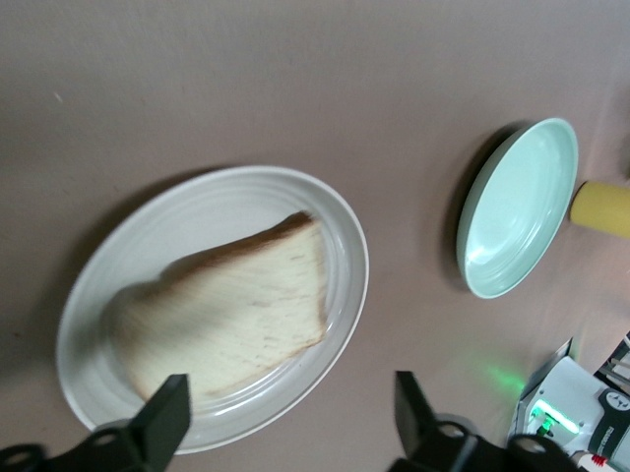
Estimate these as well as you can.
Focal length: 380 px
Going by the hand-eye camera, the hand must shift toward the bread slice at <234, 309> up.
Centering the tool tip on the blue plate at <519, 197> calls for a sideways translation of 0.237 m to the right.
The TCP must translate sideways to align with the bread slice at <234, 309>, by 0.041 m to the left.
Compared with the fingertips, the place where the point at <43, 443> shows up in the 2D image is lower.
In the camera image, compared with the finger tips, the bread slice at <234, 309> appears higher.
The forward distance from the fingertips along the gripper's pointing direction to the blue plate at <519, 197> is 0.273 m.
